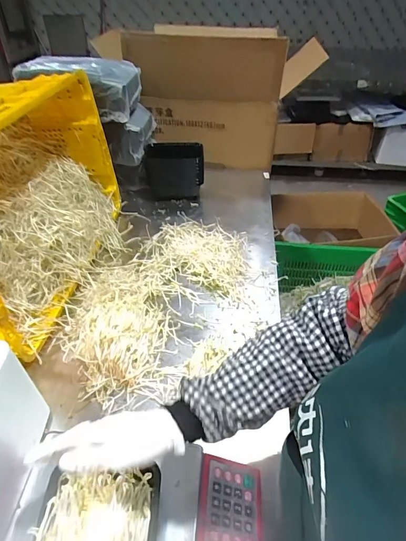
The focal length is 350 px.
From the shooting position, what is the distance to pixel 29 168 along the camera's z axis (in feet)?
2.936

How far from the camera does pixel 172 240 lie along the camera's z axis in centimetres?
101.1

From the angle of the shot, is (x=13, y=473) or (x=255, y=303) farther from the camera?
(x=255, y=303)

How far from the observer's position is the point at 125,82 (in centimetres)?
107.7

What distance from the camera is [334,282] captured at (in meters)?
1.497

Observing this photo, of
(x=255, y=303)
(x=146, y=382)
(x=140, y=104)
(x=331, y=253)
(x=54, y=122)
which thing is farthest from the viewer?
(x=331, y=253)

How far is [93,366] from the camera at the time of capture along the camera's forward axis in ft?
2.206

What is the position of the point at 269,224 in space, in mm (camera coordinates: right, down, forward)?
(213, -149, 1117)

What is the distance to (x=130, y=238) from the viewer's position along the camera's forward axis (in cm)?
102.3

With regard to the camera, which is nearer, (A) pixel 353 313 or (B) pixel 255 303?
(A) pixel 353 313

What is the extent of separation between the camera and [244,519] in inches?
18.51

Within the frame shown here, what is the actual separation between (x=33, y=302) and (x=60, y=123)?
1.713 ft

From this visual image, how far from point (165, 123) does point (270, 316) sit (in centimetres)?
96.6

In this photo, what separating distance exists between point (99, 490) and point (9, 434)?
0.225 metres

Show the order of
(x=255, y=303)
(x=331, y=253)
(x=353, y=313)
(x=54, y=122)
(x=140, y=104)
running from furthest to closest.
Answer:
(x=331, y=253), (x=140, y=104), (x=54, y=122), (x=255, y=303), (x=353, y=313)

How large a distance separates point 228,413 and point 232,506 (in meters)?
0.204

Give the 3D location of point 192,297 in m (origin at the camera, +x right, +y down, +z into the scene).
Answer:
(-0.026, 0.064, 0.847)

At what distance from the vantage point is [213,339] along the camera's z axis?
0.745 metres

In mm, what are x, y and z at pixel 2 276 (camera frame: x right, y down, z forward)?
(-423, 12, 739)

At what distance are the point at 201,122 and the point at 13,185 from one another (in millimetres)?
792

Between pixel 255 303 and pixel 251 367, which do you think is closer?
pixel 251 367

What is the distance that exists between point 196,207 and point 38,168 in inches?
19.17

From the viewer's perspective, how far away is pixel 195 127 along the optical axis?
4.527 feet
